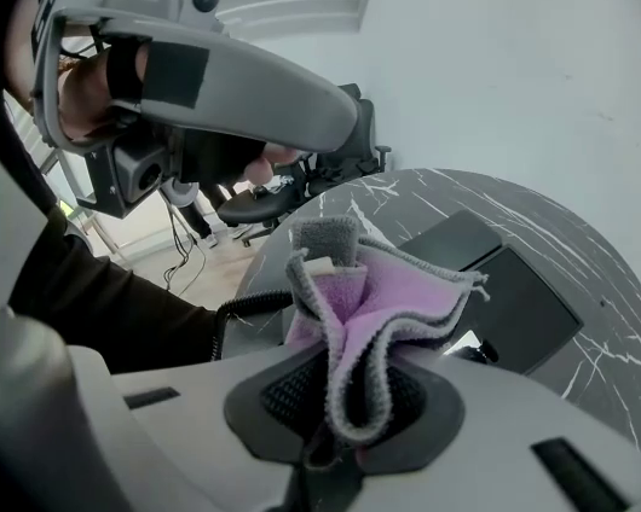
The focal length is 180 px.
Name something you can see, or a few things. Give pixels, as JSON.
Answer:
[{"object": "bunched cloth", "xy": [379, 298]}]

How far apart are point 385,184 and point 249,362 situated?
1.478 ft

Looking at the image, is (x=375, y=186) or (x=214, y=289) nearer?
(x=375, y=186)

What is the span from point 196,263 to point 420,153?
195.0cm

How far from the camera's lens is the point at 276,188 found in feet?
3.968

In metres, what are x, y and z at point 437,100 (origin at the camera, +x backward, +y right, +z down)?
(-0.597, 0.534, -0.749)

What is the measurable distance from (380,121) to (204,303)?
1859 millimetres

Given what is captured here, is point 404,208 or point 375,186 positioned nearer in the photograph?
point 404,208

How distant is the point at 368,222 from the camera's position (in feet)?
0.998

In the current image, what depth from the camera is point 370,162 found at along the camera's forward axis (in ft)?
4.002

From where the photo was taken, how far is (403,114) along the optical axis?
87.6 cm

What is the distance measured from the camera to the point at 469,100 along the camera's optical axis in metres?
0.438

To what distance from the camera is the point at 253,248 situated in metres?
1.536

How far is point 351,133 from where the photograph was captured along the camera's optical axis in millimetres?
59

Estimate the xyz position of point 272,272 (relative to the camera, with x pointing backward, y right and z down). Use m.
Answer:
(-0.255, -0.067, 0.023)

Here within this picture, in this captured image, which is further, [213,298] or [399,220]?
[213,298]

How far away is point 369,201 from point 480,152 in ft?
2.005

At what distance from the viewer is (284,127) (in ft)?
0.170
